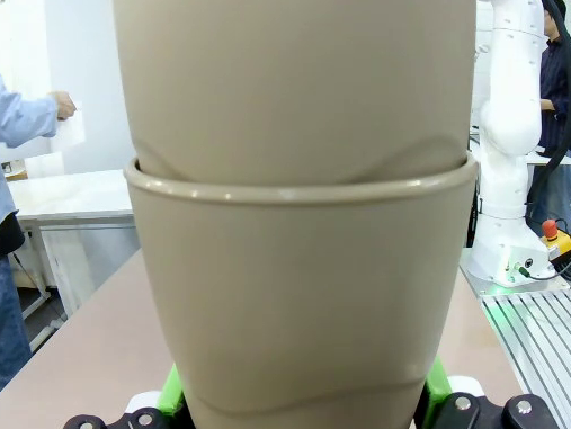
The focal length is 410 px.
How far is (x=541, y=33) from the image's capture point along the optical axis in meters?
0.655

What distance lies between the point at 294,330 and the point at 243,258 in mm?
17

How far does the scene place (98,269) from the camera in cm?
208.7

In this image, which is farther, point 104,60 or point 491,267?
point 104,60

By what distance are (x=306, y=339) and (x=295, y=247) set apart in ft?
0.065

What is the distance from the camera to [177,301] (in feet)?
0.259

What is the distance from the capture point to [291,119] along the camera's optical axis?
0.198 feet

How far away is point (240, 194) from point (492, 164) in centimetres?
83.8

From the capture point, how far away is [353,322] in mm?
73

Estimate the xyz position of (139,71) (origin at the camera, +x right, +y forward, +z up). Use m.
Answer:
(-0.025, 0.065, 0.025)

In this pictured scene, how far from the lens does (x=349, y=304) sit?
0.071 m

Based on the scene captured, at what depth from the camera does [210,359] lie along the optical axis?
0.081 m

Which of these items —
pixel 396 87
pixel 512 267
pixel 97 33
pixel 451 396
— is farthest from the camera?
pixel 97 33

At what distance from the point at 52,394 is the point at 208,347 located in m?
0.440

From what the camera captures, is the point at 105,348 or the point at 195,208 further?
the point at 105,348

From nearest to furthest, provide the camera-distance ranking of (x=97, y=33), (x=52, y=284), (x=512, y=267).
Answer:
1. (x=512, y=267)
2. (x=97, y=33)
3. (x=52, y=284)

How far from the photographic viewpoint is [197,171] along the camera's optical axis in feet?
0.218

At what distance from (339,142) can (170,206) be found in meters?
0.031

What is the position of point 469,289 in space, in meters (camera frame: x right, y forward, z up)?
(0.275, 0.559, -0.109)

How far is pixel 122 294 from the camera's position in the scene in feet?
2.051

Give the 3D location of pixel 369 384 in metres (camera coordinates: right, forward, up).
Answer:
(0.019, 0.082, -0.037)

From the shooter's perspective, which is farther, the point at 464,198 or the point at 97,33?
the point at 97,33

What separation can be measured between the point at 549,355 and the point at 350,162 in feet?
2.379
